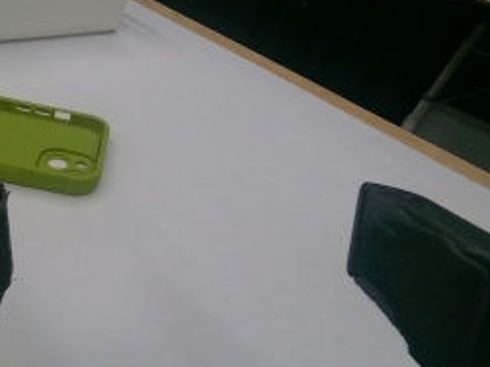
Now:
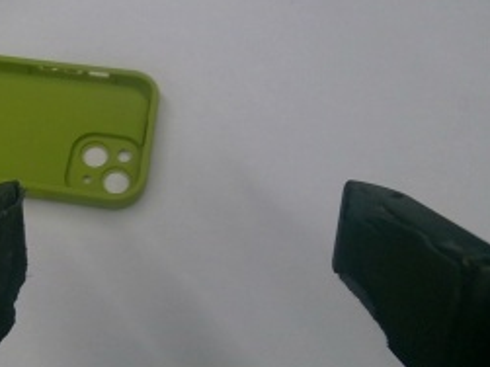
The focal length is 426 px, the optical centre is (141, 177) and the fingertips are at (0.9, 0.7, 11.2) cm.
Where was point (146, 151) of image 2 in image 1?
[99, 162]
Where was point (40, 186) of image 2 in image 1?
[13, 164]
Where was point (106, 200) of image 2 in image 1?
[68, 181]
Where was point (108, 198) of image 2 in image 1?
[70, 177]
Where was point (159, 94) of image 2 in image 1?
[109, 131]
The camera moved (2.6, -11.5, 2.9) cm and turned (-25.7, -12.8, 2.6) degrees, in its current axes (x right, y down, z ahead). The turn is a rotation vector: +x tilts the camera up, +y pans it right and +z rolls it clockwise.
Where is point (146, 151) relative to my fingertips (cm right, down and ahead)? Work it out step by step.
Match in image 1: (99, 162)
Lens distortion: small
Without the rotation = (99, 162) rotated by (25.7, 12.8, -2.6) degrees = (191, -48)
Disparity in y = -48 - 151 = -199 px
Pixels from centre = -48 - 177 = -225 px
Depth = (focal length * move down - pixels from centre * move ahead) / disparity = (426 * (-11.5) - (-225) * 2.9) / (-199) = (-4899 - (-652.5)) / (-199) = -4246.5 / (-199) = 21.3 cm
Right of the camera = (x - centre x) * depth / focal length = (146 - 141) * 21.3 / 426 = 0.2 cm
Down from the camera = (y - centre y) * depth / focal length = (151 - 177) * 21.3 / 426 = -1.3 cm
Offset = (right, down, depth) - fingertips = (0.2, -1.3, 21.3) - (0.9, 0.7, 11.2) = (-0.7, -2.0, 10.1) cm
Between the fingers? no
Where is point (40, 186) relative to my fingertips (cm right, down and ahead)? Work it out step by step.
Match in image 1: (13, 164)
Lens distortion: small
Without the rotation = (13, 164) rotated by (25.7, 12.8, -2.6) degrees = (99, -35)
Disparity in y = -35 - 186 = -221 px
Pixels from centre = -35 - 177 = -212 px
Depth = (focal length * move down - pixels from centre * move ahead) / disparity = (426 * (-11.5) - (-212) * 2.9) / (-221) = (-4899 - (-614.8)) / (-221) = -4284.2 / (-221) = 19.4 cm
Right of the camera = (x - centre x) * depth / focal length = (40 - 141) * 19.4 / 426 = -4.6 cm
Down from the camera = (y - centre y) * depth / focal length = (186 - 177) * 19.4 / 426 = 0.4 cm
Offset = (right, down, depth) - fingertips = (-4.6, 0.4, 19.4) - (0.9, 0.7, 11.2) = (-5.5, -0.3, 8.2) cm
Between the fingers? no
